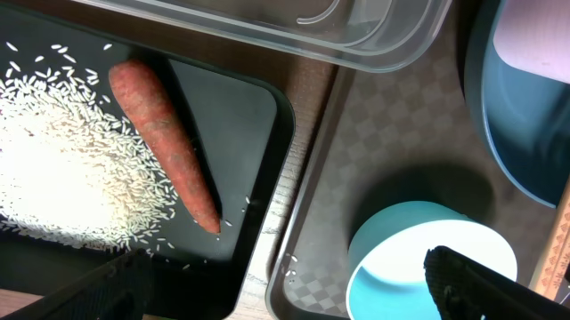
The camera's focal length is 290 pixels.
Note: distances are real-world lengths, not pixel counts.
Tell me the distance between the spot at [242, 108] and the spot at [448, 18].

14.2cm

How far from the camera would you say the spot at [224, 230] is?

23.3cm

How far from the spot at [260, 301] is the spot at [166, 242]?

10.1cm

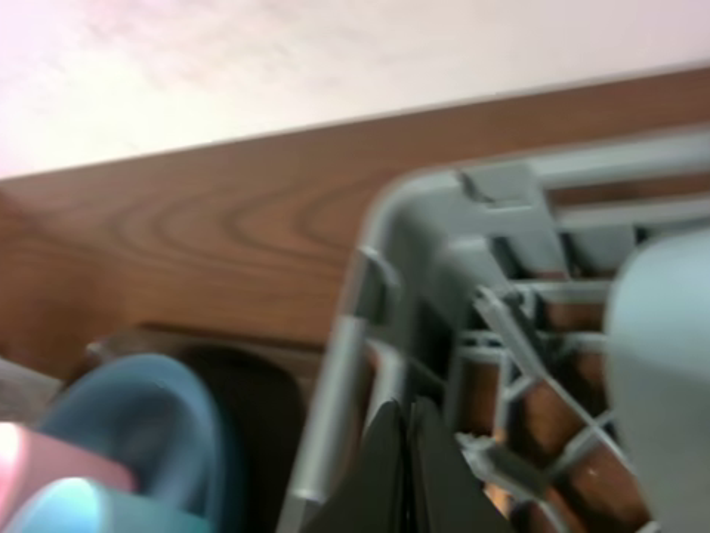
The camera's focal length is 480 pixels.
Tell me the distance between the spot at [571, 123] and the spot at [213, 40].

29.3cm

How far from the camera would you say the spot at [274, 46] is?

38.8cm

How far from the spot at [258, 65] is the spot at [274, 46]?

3.2cm

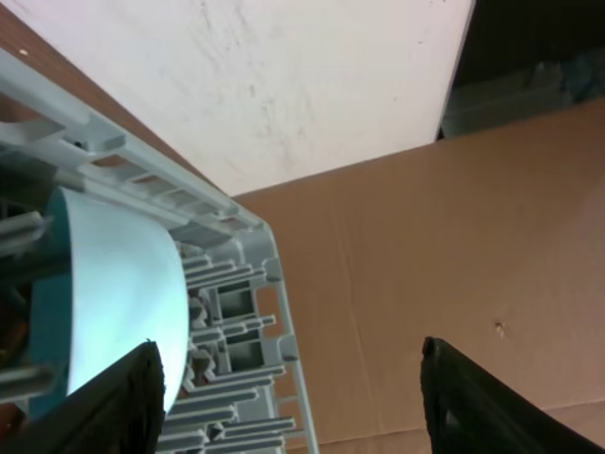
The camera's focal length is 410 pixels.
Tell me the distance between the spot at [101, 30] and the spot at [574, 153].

62.7cm

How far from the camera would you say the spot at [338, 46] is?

40.0cm

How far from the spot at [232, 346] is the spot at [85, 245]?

35.3cm

